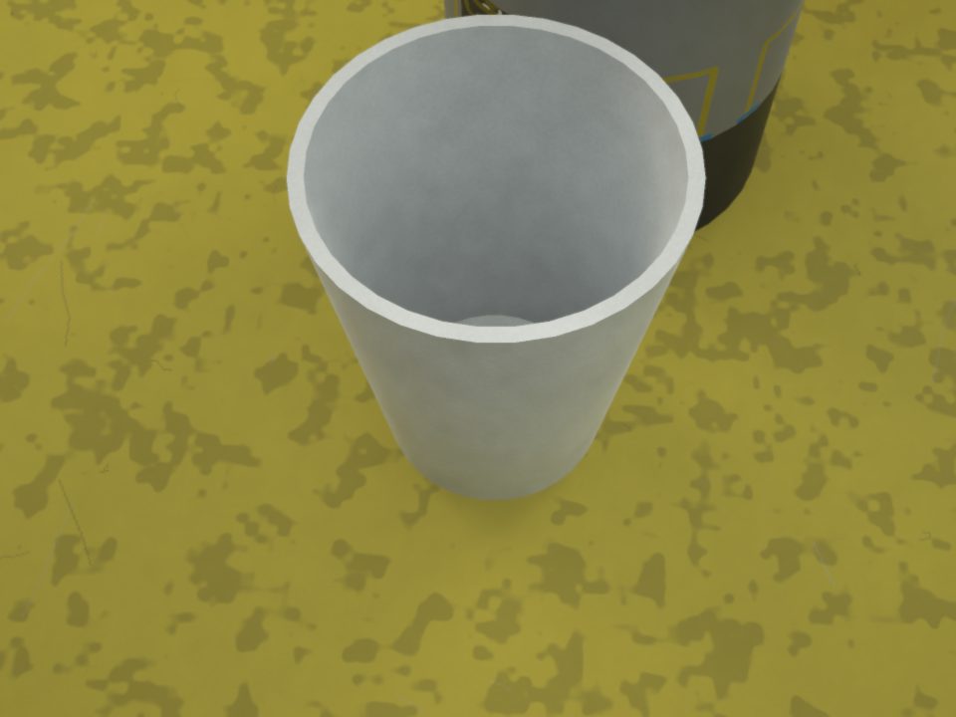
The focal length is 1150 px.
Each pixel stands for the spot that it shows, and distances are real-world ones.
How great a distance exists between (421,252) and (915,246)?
0.14m

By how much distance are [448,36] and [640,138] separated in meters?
0.04

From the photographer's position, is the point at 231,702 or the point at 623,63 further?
the point at 231,702

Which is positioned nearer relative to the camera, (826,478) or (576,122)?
(576,122)

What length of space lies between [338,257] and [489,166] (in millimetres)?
45

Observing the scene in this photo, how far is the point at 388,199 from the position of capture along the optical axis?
24.7 centimetres

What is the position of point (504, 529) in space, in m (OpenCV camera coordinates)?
(0.006, 0.040, 0.270)

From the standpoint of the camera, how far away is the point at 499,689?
0.823ft

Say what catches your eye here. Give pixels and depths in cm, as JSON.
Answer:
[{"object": "cup", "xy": [495, 232], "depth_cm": 27.0}]

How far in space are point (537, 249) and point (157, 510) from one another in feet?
0.36

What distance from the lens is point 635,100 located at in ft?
0.72

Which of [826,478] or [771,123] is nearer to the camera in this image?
[826,478]

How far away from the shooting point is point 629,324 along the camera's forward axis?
0.20 m

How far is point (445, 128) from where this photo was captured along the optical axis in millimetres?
242

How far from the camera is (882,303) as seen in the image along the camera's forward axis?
300 mm

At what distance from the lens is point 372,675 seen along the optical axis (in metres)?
0.25

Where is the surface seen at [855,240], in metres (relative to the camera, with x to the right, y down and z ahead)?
(0.102, -0.032, 0.310)

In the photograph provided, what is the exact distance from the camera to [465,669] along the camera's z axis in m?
0.25
